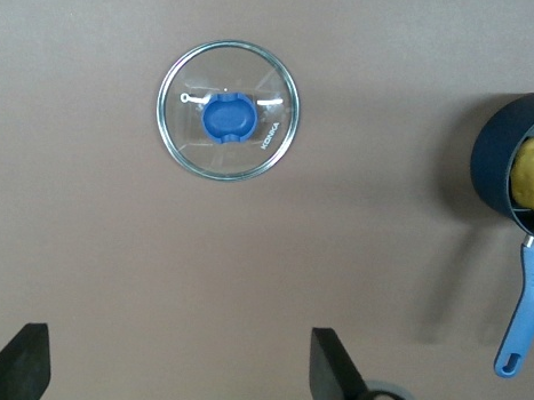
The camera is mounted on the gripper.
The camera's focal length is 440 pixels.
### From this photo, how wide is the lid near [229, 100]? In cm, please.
17.2

